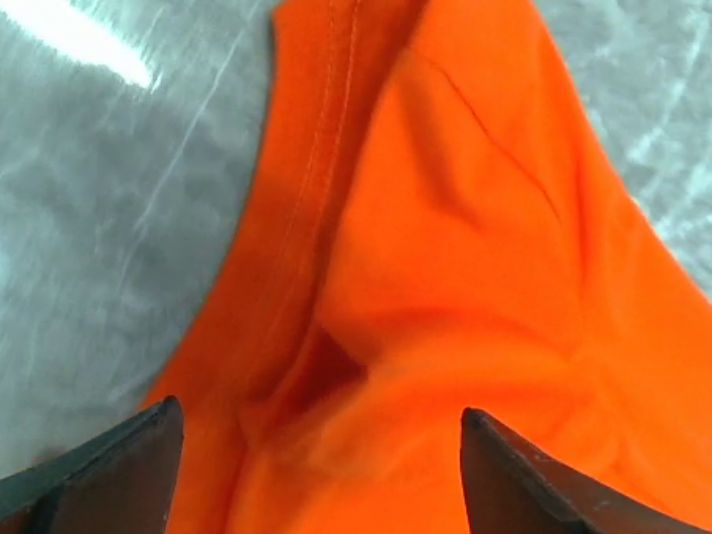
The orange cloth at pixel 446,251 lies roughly 105 millimeters from the fingertips.
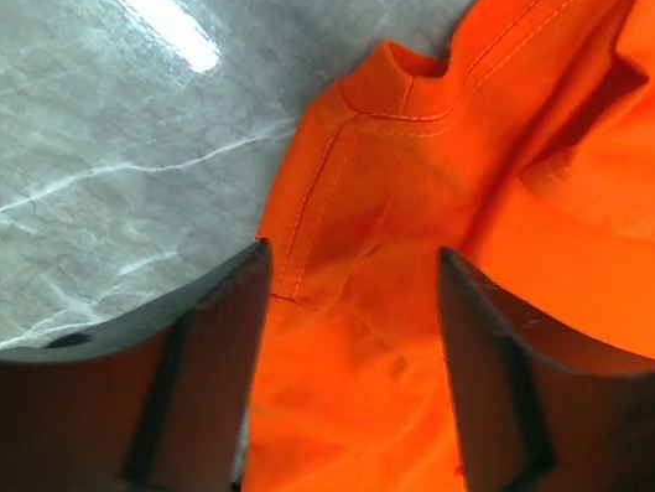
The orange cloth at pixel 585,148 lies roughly 103 millimeters from the fingertips.
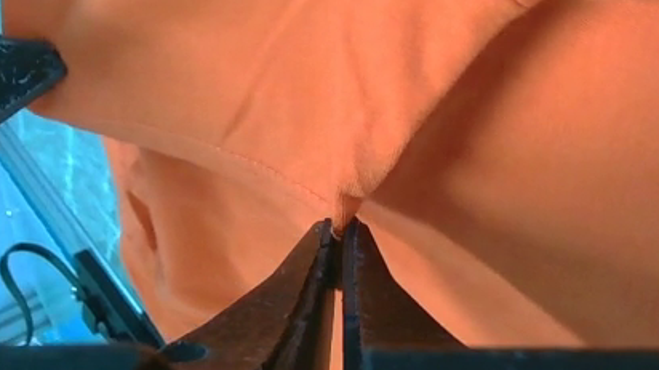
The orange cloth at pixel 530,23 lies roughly 66 millimeters from the fingertips.
